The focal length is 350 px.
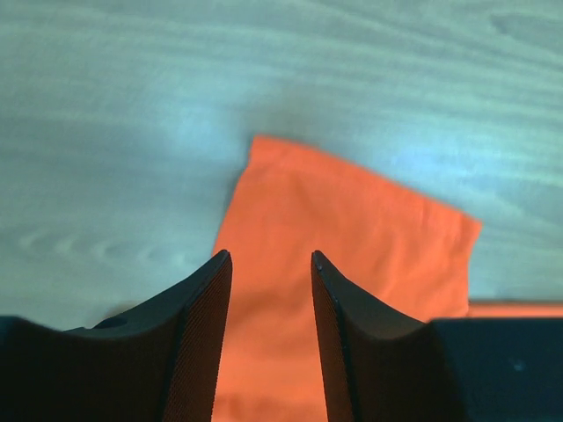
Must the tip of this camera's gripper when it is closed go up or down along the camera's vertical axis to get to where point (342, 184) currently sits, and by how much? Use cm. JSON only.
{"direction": "up", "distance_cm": 3.6}

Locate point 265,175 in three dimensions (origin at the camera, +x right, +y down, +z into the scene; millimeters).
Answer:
(-12, -25, 211)

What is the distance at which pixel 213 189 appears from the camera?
0.212 meters

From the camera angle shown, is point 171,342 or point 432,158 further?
point 432,158

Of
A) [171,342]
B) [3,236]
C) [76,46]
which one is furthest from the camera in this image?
[3,236]

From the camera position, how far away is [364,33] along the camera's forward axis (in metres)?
0.197

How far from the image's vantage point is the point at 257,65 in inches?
7.76

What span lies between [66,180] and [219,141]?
9.5 cm

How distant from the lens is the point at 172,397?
7.0cm

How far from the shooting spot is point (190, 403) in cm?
8.2

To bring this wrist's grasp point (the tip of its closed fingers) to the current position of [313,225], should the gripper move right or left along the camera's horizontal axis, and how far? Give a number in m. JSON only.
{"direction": "right", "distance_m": 0.025}

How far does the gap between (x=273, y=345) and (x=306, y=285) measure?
0.163 ft

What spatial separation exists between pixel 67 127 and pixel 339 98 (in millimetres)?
160

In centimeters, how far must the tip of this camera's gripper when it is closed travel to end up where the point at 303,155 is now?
8.2

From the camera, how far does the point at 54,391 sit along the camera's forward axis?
3.9 centimetres

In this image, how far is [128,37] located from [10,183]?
0.368ft

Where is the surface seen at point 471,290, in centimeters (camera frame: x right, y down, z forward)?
(13.1, 5.2, 23.9)

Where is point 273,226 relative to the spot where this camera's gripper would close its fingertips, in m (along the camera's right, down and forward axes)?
(-0.001, -0.010, 0.069)

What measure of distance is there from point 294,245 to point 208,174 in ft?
0.230

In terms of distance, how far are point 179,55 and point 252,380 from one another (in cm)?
21.7

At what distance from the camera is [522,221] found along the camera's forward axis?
0.230 metres

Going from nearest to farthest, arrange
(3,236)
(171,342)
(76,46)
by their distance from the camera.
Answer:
(171,342) < (76,46) < (3,236)

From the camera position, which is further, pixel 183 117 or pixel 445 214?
pixel 445 214

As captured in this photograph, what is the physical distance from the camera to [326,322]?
3.50 inches

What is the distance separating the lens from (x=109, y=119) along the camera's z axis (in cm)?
19.9

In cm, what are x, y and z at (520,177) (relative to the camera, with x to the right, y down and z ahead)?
(15.4, -2.5, 22.2)
